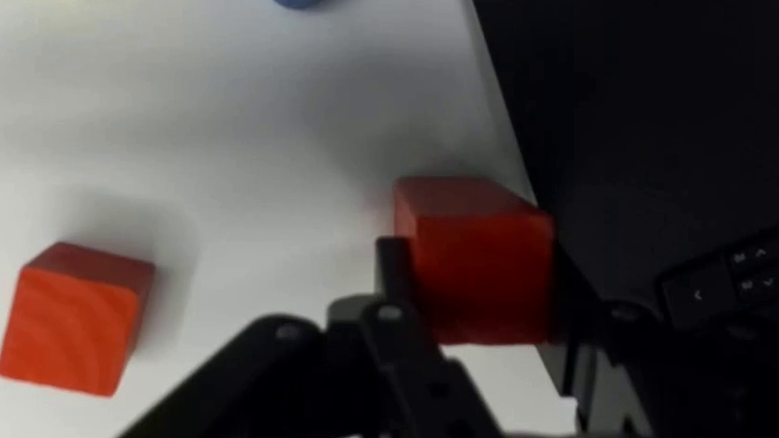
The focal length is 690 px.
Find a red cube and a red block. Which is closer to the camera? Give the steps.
Red cube: pixel (64, 328), depth ≈ 16.9 cm
Red block: pixel (481, 284), depth ≈ 14.6 cm
Compare the depths: 14.6 < 16.9
Answer: red block
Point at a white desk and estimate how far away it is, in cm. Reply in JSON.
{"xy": [269, 242], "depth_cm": 20.3}
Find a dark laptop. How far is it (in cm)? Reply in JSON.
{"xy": [654, 84], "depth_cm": 20.4}
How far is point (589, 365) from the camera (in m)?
0.12
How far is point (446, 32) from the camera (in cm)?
19.9
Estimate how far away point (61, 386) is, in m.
0.17
